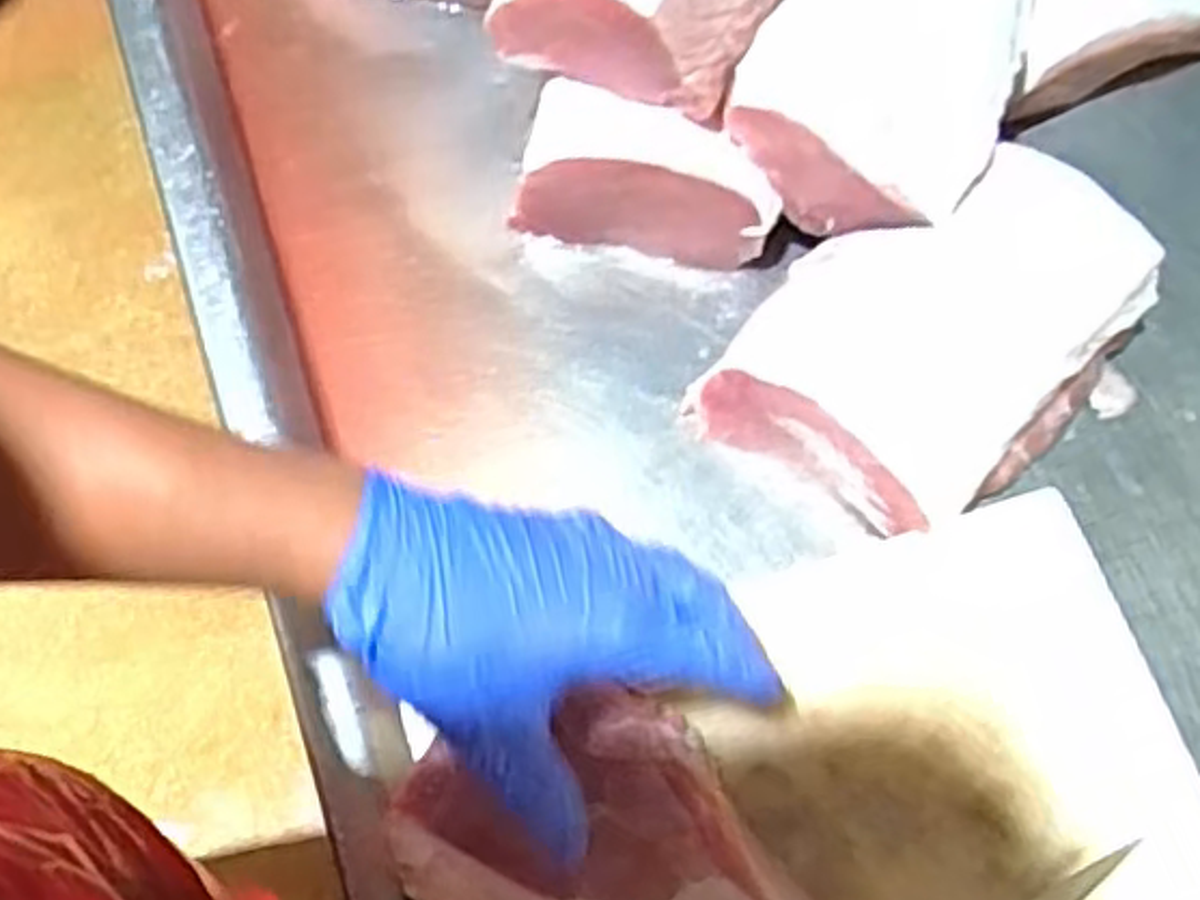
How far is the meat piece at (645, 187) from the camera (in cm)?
56.3
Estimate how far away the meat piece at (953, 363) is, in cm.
54.3
